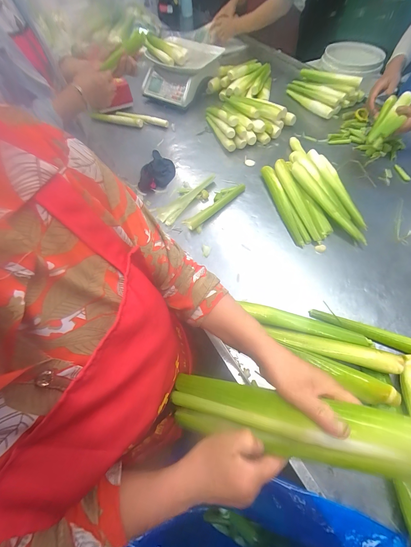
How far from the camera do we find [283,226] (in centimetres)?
64.5

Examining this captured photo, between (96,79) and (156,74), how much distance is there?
46.4 centimetres

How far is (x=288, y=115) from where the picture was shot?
2.737 ft

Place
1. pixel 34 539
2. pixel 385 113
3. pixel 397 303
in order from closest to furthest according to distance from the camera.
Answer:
pixel 34 539, pixel 397 303, pixel 385 113

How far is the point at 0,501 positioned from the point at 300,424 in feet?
0.88

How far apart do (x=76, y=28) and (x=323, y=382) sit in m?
1.66

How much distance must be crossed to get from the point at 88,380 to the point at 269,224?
598 mm

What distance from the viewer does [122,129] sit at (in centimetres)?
89.3

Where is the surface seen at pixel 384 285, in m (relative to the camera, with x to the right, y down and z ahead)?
(0.441, 0.031, 0.545)

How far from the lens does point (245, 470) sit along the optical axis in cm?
24.6

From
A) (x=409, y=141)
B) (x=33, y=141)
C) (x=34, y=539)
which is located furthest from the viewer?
(x=409, y=141)

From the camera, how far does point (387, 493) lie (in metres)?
0.37

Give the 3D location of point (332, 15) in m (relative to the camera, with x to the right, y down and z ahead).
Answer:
(0.792, -1.601, 1.413)

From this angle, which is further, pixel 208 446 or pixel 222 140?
pixel 222 140

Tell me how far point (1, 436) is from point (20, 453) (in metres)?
0.02

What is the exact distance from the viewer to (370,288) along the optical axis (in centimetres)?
54.4

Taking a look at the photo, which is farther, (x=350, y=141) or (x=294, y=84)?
(x=294, y=84)

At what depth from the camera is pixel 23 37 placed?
1.727 ft

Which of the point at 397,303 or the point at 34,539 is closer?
the point at 34,539

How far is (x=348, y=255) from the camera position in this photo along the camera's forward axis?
595 millimetres

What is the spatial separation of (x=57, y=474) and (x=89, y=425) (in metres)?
0.04

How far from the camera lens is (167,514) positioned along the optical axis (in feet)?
0.81

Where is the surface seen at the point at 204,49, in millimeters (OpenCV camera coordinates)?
(-5, -915, 935)
